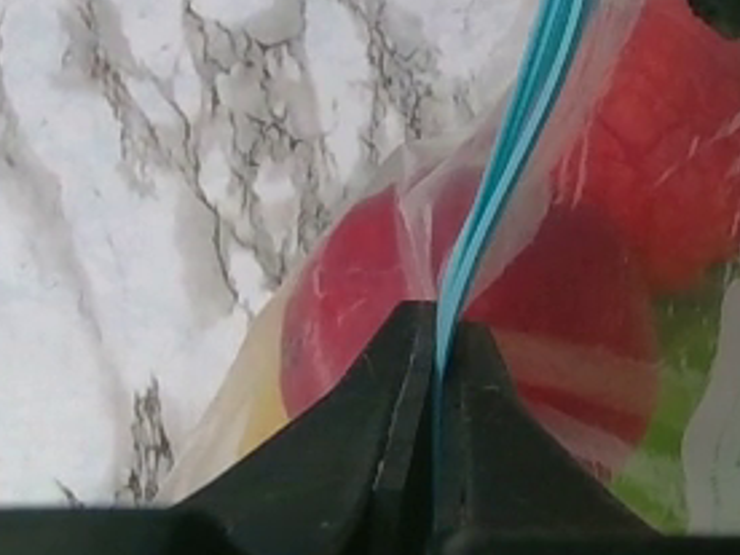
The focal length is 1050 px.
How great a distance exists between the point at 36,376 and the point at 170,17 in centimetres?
15.5

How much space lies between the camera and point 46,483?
43.4cm

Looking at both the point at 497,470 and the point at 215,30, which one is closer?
the point at 497,470

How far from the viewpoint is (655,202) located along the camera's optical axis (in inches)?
7.96

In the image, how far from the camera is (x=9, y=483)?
1.447 ft

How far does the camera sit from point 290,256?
1.323 feet

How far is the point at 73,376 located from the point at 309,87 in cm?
14.9

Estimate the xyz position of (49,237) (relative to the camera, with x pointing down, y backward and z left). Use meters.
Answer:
(-0.017, -0.445, 0.130)

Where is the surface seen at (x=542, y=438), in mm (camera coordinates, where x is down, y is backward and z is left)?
(15, -99, -16)

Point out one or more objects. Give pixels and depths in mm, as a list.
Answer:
- light-blue zipper (542,71): 116 mm

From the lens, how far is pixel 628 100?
0.20m

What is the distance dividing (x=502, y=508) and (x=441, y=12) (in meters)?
0.33

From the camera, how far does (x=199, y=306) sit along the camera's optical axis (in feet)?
1.36

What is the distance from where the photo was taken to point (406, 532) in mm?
83

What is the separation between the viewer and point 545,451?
0.10m

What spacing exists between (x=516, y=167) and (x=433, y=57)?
278 mm
